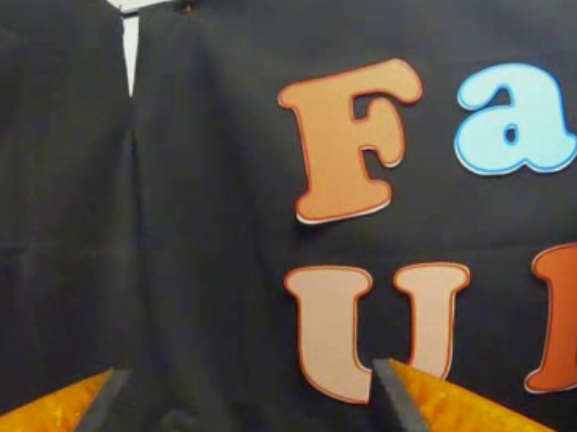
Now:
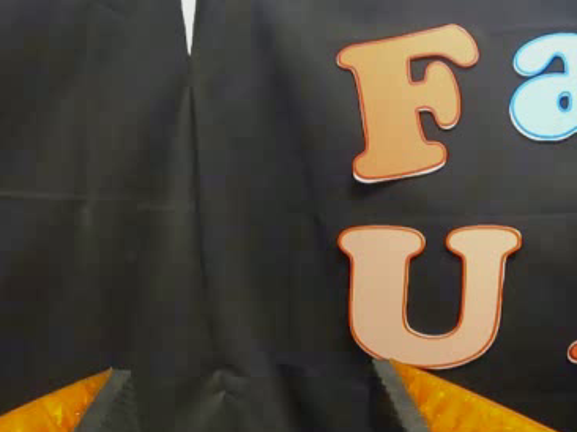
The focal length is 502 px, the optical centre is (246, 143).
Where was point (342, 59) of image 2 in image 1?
[284, 98]
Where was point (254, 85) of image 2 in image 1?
[196, 125]
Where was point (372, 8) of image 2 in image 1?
[315, 45]
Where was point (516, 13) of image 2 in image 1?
[461, 45]
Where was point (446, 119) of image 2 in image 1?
[390, 156]
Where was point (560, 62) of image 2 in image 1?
[506, 93]
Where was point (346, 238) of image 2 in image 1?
[292, 280]
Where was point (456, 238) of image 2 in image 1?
[403, 276]
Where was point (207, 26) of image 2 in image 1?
[148, 66]
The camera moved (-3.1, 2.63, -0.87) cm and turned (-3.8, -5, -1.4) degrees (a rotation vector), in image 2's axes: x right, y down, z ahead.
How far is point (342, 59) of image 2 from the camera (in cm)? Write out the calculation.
Same point in image 1: (284, 98)
Lens distortion: too large to triangulate
Depth ≈ 103.1 cm
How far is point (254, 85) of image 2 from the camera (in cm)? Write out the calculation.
Same point in image 1: (196, 125)
Lens distortion: too large to triangulate
Depth ≈ 110.5 cm
